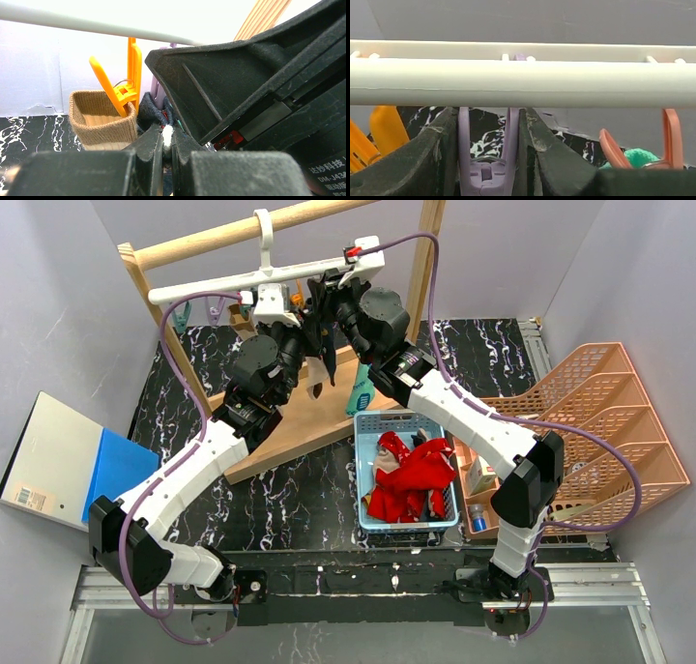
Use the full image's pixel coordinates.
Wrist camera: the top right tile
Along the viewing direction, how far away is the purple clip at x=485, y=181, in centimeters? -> Depth: 15.4 centimeters.
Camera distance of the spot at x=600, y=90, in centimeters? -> Estimated at 13.4 centimeters.
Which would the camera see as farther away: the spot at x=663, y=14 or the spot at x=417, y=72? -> I think the spot at x=663, y=14.
